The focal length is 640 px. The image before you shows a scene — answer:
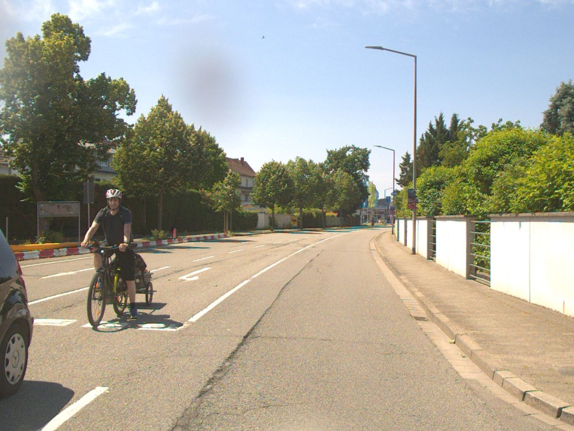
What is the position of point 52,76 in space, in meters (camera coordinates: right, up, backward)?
(-10.58, 5.98, -29.44)

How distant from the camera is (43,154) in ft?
107

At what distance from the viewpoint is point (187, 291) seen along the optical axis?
13355 millimetres

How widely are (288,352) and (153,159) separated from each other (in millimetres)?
36277

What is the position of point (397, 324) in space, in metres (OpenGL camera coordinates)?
(1.73, -1.62, -9.86)

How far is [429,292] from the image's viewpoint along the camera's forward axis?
13083mm

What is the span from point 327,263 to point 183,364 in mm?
15636

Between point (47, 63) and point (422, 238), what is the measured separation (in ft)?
58.5

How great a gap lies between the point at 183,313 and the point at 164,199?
42990 millimetres

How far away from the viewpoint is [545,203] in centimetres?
1091

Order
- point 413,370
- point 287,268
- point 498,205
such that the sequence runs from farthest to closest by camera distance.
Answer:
1. point 287,268
2. point 498,205
3. point 413,370

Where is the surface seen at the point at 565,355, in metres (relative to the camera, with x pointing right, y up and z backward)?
(3.19, -1.53, -7.11)

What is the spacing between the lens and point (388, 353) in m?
7.69

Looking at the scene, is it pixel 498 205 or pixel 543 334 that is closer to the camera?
pixel 543 334

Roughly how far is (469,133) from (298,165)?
20.9 meters

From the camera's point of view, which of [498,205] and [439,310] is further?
[498,205]

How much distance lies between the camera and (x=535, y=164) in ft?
40.6

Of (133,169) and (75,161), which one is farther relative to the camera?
(133,169)

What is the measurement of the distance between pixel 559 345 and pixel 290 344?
3333 mm

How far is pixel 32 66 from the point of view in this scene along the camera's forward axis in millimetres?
31577

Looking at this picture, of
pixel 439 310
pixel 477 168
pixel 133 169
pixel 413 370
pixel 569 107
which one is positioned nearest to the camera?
pixel 413 370

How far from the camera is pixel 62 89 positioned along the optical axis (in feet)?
101

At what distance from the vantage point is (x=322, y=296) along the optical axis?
42.6 feet
